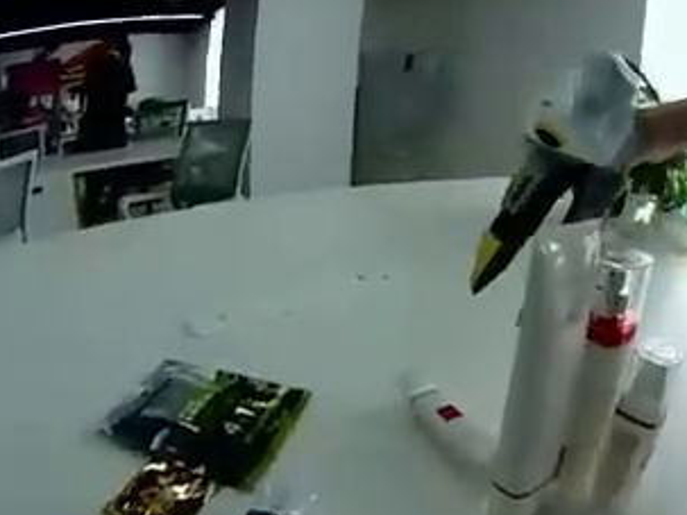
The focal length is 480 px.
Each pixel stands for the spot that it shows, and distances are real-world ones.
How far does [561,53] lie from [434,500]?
9.235 ft

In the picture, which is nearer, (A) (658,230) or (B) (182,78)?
(A) (658,230)

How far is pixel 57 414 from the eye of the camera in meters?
0.359

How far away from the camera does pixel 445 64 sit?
10.483ft

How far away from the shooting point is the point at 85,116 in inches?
137.67

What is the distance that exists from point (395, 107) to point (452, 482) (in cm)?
364.3

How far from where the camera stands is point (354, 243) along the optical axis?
2.582ft

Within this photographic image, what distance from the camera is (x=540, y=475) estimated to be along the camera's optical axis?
0.232 metres

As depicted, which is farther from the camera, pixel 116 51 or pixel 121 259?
pixel 116 51

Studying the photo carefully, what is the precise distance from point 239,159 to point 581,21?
201.1cm

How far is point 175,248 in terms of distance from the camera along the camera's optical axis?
0.775 metres

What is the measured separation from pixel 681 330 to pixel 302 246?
22.64 inches

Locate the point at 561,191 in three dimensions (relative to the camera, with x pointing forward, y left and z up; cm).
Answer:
(34.5, -16.7, 5.4)

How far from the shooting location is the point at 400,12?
350.9 cm

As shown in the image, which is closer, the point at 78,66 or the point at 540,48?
the point at 540,48

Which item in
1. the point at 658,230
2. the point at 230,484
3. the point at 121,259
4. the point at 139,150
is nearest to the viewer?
the point at 230,484

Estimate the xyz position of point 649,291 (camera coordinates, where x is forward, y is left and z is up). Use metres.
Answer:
(0.610, -0.452, -0.043)

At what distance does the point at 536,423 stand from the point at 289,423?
201mm

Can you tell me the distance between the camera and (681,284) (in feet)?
2.080

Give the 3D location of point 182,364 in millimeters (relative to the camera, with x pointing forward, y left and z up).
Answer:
(439, 159, -96)

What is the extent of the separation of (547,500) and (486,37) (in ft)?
10.377

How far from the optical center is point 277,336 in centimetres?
49.0

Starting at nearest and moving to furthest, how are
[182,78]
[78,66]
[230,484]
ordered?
1. [230,484]
2. [78,66]
3. [182,78]
